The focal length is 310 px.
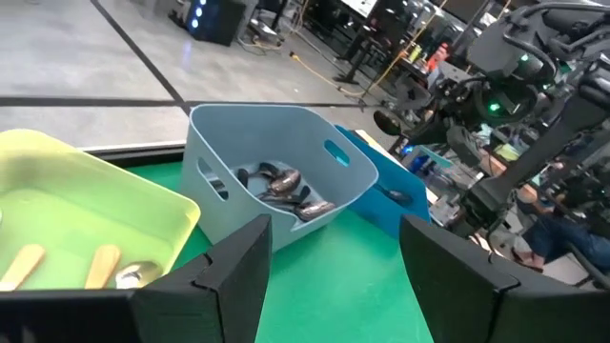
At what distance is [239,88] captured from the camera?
2.678 metres

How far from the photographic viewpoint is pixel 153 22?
2782 millimetres

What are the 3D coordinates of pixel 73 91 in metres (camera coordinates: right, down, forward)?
(-1.256, -0.442, 1.635)

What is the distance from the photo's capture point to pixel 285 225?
321 millimetres

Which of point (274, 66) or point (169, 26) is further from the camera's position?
point (274, 66)

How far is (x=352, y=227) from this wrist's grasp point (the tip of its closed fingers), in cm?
45.1

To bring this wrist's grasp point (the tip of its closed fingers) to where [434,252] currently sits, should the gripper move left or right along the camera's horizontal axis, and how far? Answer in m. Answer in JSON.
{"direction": "right", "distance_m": 0.024}

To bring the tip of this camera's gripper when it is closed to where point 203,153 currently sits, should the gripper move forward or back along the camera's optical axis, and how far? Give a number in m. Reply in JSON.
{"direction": "forward", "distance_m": 0.216}

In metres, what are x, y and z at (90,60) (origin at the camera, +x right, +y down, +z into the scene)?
(-1.363, -0.712, 1.908)

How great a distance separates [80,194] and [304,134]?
33.8 cm

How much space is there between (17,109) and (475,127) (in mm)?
1823

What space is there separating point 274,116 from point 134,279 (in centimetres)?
29.7

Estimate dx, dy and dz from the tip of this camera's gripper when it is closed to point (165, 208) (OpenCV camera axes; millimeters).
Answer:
(-158, 16, 209)

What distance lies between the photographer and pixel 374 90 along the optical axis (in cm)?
467.2

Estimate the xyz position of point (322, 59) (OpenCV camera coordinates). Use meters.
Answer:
(0.224, -1.790, 4.803)

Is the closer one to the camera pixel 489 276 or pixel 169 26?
pixel 489 276

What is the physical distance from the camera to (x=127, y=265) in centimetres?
29.8

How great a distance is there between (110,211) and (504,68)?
1.512 feet

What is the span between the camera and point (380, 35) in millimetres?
3797

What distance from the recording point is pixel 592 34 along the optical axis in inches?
13.60

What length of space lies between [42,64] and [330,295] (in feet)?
6.867

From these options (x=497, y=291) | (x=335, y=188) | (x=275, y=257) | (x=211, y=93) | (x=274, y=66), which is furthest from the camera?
(x=274, y=66)

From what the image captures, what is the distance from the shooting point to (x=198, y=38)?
2974 millimetres

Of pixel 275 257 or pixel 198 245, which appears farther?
pixel 275 257

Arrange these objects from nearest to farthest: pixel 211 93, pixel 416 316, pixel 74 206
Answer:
pixel 74 206 → pixel 416 316 → pixel 211 93

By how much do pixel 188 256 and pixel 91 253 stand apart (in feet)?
0.300

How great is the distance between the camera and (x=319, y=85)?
12.473 ft
